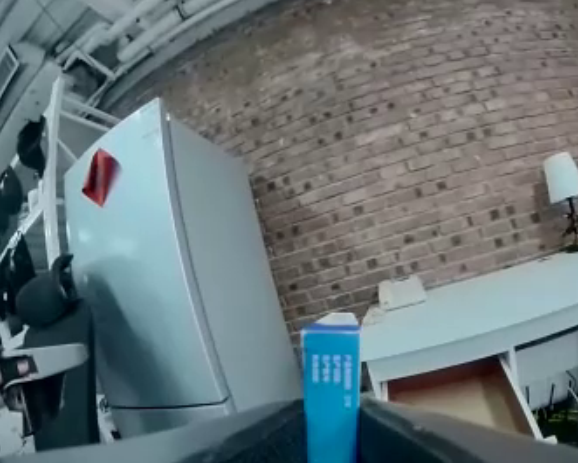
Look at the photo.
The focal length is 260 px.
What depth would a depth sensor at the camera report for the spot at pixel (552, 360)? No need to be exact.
24 inches
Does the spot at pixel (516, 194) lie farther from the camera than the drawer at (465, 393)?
Yes
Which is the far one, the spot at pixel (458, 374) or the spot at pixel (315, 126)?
The spot at pixel (315, 126)
